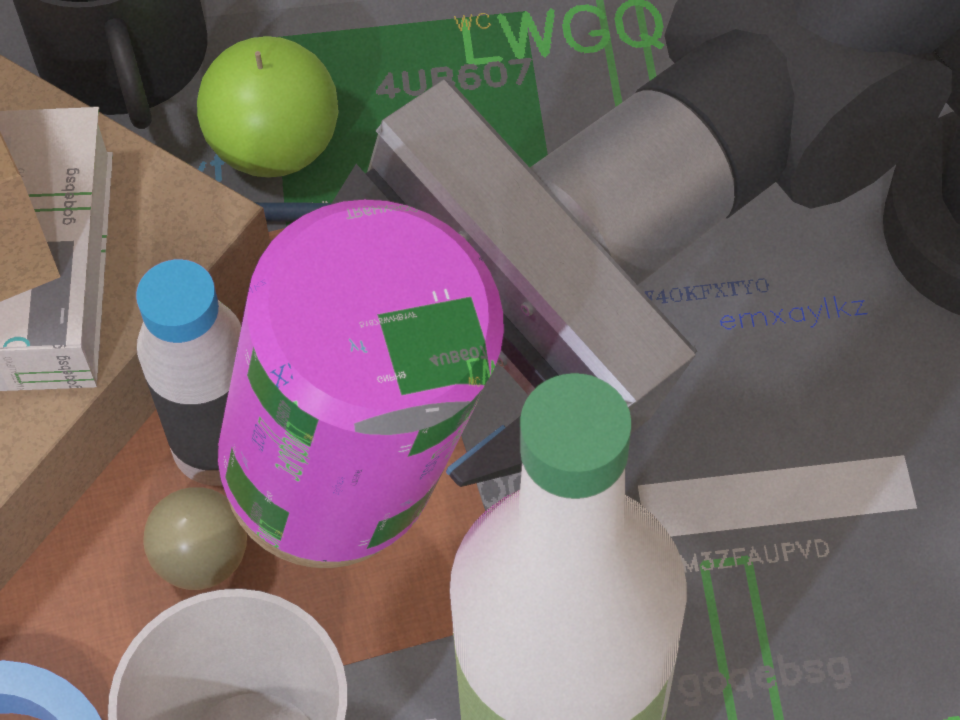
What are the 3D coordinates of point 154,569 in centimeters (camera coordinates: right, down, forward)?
(-13.5, 8.7, 82.0)

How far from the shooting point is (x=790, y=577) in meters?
0.837

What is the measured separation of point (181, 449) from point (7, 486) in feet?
0.245

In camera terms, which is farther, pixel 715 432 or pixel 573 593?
pixel 715 432

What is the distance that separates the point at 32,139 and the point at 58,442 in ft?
0.438

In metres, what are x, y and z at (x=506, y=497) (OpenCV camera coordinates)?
(0.009, 0.044, 0.641)

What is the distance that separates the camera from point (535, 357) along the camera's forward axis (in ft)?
2.290

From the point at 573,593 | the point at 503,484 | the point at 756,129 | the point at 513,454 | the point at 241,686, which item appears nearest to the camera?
the point at 573,593

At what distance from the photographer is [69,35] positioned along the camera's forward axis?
2.988 feet

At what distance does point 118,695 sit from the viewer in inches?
29.09

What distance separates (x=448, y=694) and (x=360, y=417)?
0.805 feet

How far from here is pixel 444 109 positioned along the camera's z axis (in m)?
0.703

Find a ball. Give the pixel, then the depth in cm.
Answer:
[194, 538], 80.6 cm

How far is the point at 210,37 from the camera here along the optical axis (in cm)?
98.5

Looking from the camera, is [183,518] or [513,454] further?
[183,518]

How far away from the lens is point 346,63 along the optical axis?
3.198ft

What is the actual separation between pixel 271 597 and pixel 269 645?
0.109ft

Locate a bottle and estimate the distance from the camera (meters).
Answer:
(187, 361), 0.776 meters

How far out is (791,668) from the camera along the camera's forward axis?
817 millimetres
